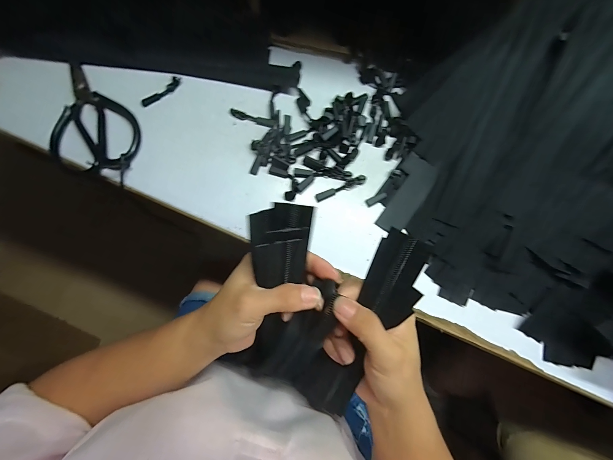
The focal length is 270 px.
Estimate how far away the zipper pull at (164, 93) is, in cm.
34.4
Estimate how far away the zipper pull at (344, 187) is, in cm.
32.0
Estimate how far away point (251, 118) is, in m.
0.34
